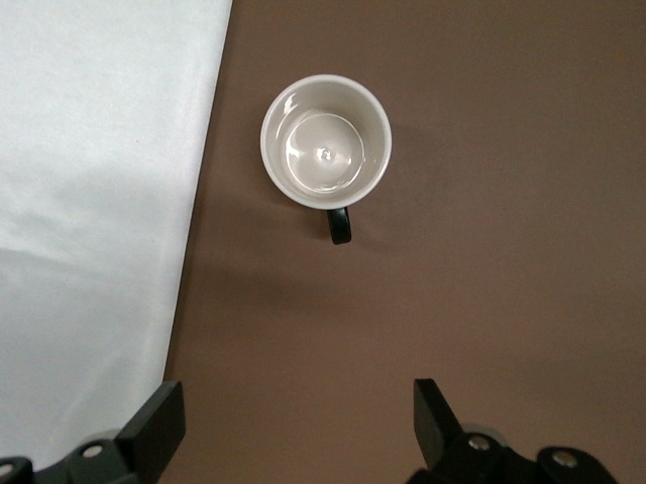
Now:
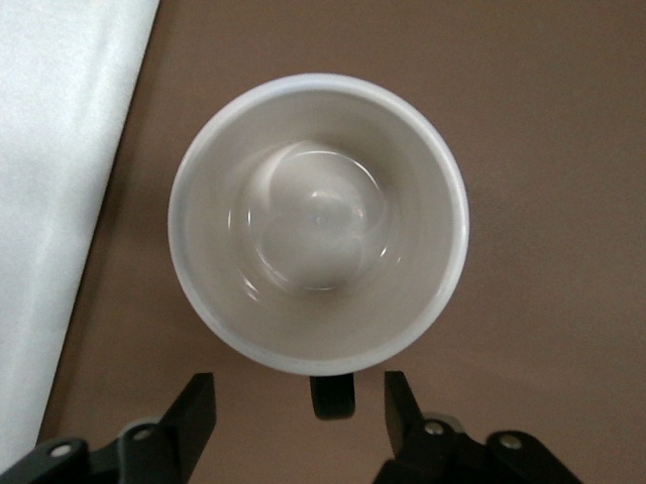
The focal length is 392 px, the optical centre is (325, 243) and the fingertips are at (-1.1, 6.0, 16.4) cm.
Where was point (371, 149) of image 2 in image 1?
[349, 110]
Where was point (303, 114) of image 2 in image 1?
[314, 94]
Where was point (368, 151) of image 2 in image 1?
[348, 112]
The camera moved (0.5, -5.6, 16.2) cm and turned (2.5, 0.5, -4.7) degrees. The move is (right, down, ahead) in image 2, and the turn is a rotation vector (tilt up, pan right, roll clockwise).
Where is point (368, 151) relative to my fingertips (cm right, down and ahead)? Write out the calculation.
In image 1: (348, 112)
Lens distortion: small, but the parallax is too slight for a reliable depth
Depth by eye ~ 18.6 cm
Right of the camera = (x - centre x) * depth / focal length = (368 - 325) * 18.6 / 392 = 2.0 cm
Down from the camera = (y - centre y) * depth / focal length = (151 - 243) * 18.6 / 392 = -4.4 cm
From the fingertips = (right, down, depth) - fingertips = (2.0, -4.4, 18.6) - (-1.1, 6.0, 16.4) = (3.1, -10.4, 2.2) cm
Between the fingers? no
